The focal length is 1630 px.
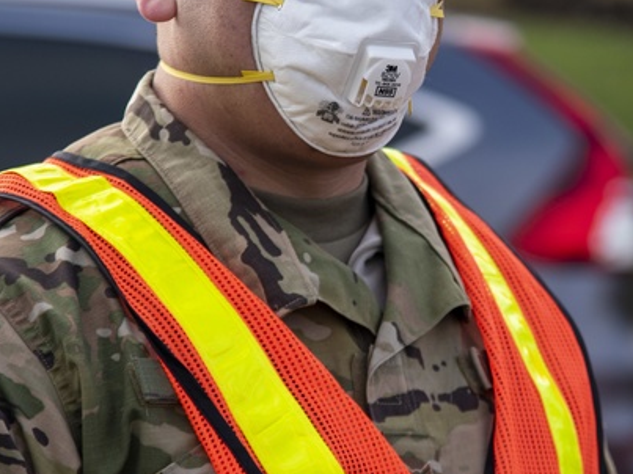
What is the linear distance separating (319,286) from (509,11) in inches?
909

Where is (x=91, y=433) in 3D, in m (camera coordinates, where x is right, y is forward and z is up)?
(-0.22, 1.66, -0.20)

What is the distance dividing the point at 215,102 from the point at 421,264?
32 cm

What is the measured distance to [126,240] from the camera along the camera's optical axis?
1733 mm

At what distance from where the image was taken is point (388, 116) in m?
1.89

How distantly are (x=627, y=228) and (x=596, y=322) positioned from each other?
0.31m

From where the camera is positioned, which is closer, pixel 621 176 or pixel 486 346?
pixel 486 346

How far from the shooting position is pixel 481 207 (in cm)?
466

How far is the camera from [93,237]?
1722 millimetres

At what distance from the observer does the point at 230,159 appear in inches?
75.8

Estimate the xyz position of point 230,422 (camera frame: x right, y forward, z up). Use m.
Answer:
(-0.09, 1.67, -0.19)

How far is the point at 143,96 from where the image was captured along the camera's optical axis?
1.97 meters

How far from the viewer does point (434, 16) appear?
196cm

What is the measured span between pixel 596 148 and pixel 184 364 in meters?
3.40

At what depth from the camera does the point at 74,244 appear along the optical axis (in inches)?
68.2

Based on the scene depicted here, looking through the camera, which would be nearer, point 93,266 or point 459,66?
point 93,266

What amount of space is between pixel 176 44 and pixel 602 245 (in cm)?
307

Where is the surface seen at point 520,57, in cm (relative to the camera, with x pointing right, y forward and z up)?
(63, 500, 55)

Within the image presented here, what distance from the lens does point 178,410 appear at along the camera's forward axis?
169 cm

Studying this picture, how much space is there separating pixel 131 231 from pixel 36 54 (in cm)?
322

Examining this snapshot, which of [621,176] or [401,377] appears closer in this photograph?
[401,377]
